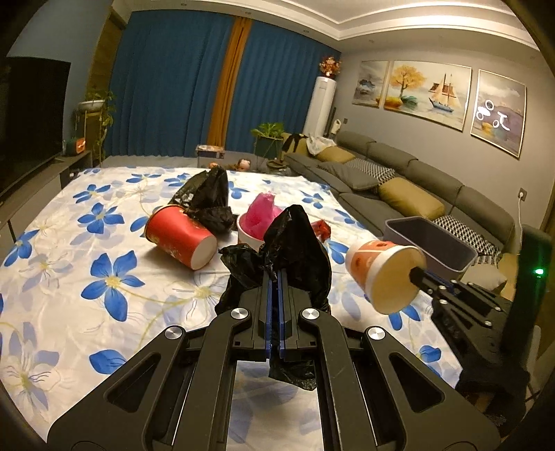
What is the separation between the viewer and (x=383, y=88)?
2206 millimetres

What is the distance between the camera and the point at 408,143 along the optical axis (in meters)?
2.001

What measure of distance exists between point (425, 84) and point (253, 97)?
249.4 centimetres

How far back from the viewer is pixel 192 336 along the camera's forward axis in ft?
0.233

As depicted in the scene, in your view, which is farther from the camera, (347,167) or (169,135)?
(169,135)

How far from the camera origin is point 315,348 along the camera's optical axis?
6.4cm

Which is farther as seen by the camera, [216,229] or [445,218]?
[445,218]

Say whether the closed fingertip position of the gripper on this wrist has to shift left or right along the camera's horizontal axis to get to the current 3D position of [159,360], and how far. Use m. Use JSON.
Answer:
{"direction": "left", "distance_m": 0.041}

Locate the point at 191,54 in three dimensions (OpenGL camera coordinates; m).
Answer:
(-1.227, 2.446, -2.206)

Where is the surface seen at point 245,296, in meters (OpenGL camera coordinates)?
(-0.014, -0.035, -0.093)

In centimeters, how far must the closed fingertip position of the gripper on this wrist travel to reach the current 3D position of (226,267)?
16.8

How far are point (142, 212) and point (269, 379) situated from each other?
35.2 cm

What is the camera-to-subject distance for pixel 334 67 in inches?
108.15

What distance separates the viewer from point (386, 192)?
1.794 m

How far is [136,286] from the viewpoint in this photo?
0.207 meters

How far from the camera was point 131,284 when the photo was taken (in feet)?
0.676

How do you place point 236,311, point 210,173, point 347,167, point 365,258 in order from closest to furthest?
point 236,311, point 365,258, point 210,173, point 347,167

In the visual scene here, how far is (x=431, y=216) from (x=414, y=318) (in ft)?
5.157

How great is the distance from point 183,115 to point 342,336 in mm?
3372

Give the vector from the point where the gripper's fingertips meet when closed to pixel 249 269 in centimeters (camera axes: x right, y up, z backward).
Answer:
(-1.4, 0.7, 0.9)

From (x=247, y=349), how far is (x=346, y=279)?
28.6 cm

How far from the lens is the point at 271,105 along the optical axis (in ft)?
10.085

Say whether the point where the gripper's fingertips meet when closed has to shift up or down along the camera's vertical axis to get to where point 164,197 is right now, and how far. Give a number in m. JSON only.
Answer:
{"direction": "up", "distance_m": 0.086}

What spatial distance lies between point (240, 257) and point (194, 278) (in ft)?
0.527

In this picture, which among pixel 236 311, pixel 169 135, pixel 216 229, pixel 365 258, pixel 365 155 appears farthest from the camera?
pixel 169 135

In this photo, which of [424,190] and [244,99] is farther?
[244,99]

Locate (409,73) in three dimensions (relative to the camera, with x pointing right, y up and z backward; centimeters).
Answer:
(168.9, 185.5, -176.4)
